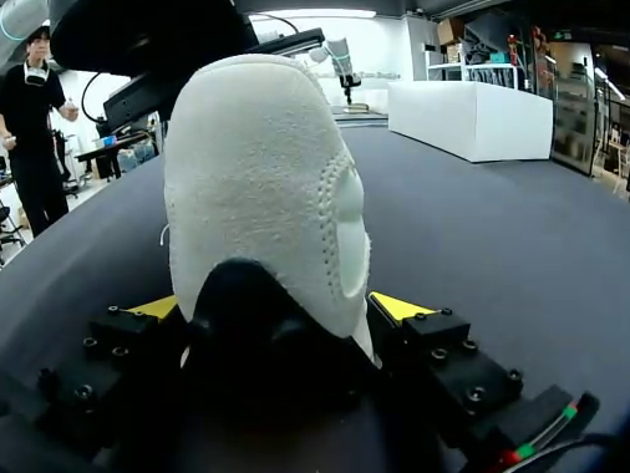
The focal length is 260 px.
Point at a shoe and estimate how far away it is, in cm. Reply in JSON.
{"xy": [255, 183], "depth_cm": 7.0}
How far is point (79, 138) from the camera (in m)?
4.273
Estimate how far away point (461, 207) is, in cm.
22.6
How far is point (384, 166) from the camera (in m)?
0.380
